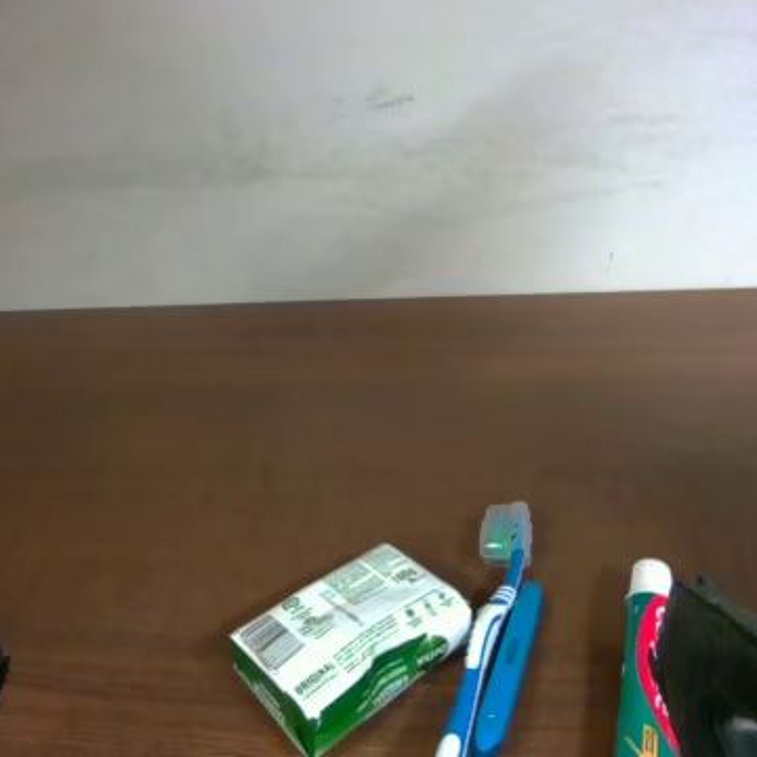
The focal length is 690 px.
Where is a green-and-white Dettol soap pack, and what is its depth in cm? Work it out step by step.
Location: (339, 648)
Opposite edges: (312, 585), (397, 694)
Size in pixels = sqrt((397 - 312)**2 + (694 - 585)**2) = 138 px
True size ~ 5.4 cm
Distance = focal length * true size / size in pixels = 690 * 5.4 / 138 = 27.0 cm
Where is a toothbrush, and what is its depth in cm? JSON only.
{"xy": [507, 526], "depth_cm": 33.1}
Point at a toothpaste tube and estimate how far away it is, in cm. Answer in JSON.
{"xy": [642, 713], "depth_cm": 24.0}
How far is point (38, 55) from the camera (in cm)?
56.8
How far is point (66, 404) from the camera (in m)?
0.51
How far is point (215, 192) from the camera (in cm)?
60.5
